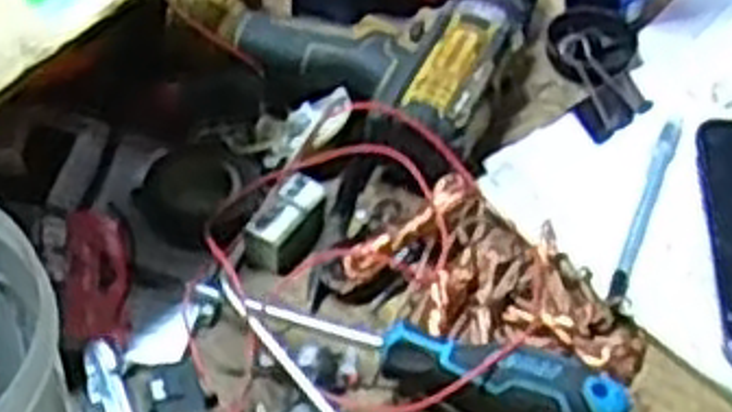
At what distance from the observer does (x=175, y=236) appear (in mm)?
683

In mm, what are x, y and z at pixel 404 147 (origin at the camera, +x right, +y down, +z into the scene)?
(20, -31, 697)

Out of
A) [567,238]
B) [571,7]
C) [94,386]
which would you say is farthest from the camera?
[571,7]

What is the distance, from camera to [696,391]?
638mm

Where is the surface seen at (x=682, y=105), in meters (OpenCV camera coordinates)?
(0.185, -0.059, 0.777)

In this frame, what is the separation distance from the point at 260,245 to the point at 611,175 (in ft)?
0.645

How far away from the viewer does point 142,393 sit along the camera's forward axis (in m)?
0.617

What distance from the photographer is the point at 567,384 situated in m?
0.583

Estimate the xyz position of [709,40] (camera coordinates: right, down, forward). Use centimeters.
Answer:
(21.2, -10.2, 82.0)

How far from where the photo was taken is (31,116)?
71.5 cm

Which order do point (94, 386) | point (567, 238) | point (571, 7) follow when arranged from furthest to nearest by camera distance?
point (571, 7) > point (567, 238) > point (94, 386)

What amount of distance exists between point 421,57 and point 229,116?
11.2 centimetres

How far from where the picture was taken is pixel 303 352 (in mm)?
623

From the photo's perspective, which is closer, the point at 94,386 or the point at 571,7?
the point at 94,386

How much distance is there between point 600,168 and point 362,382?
18.8 cm

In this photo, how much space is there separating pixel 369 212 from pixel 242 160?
7.8 cm

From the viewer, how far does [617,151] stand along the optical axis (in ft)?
2.409

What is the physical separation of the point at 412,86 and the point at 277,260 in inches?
4.68

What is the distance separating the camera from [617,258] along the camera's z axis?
0.672 meters

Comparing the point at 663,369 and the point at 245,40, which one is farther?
the point at 245,40

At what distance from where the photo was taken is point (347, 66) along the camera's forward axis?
2.392 ft

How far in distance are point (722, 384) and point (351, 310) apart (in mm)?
183
